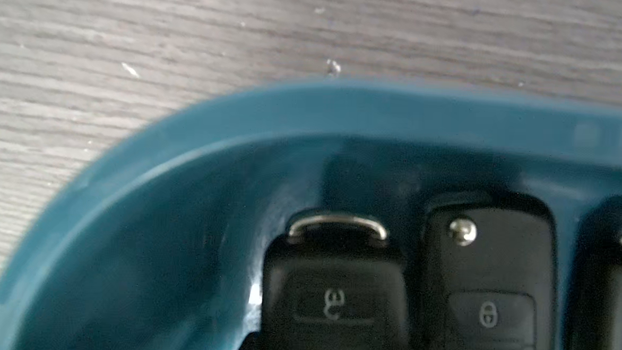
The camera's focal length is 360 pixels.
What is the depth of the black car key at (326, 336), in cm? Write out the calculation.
Physical span ~ 3.1 cm
Edge pixels: (261, 336), (407, 336)
Span in the image = 407 - 261 = 146 px
Depth = focal length * physical span / span in the image = 360 * 3.1 / 146 = 7.6 cm
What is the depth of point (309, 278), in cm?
7.5
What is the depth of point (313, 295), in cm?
7.5
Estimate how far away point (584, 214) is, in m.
0.10
